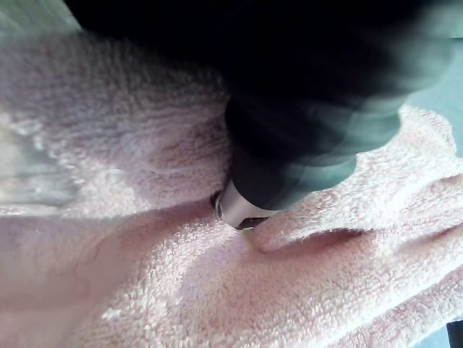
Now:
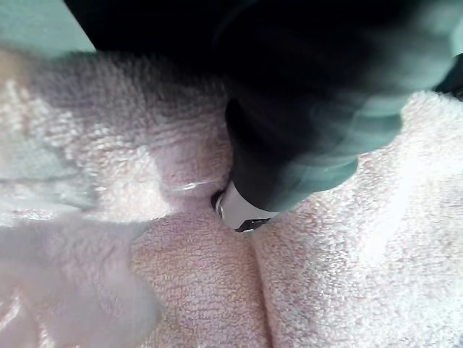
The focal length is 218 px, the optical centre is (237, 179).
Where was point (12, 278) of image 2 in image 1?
out of view
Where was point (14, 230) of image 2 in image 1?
out of view
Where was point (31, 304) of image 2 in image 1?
out of view
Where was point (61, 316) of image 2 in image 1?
out of view
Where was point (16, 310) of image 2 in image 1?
out of view
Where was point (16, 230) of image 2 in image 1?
out of view
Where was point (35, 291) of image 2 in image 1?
out of view
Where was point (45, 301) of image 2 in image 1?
out of view
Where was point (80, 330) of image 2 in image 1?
out of view
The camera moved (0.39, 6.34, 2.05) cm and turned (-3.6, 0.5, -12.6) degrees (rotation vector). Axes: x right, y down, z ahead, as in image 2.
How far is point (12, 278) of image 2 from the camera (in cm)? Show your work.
Same point in image 1: out of view, so can't triangulate
Depth ≈ 16.3 cm
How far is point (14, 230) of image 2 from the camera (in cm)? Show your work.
Same point in image 1: out of view, so can't triangulate
Depth ≈ 16.2 cm
